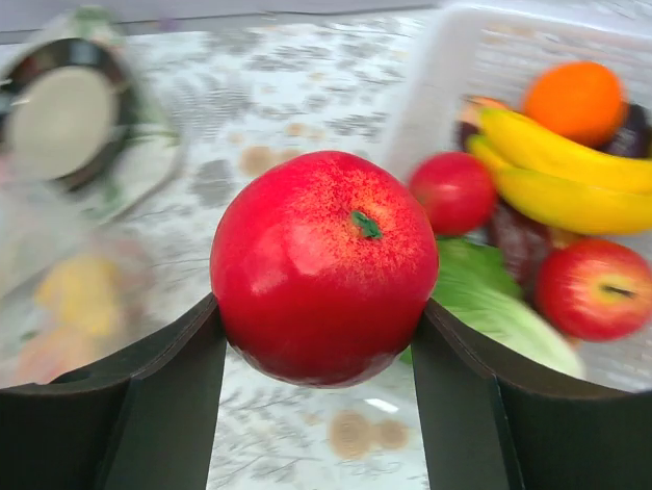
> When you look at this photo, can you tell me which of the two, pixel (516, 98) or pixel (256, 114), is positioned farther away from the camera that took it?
Probably pixel (256, 114).
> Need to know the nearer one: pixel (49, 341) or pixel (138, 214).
Pixel (49, 341) is closest.
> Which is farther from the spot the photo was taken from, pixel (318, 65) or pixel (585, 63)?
It would be pixel (318, 65).
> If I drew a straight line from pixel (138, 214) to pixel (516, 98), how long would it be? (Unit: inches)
About 17.7 inches, straight-line.
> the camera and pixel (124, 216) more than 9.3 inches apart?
Yes.
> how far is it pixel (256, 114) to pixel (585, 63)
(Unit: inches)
They're about 13.4 inches apart.
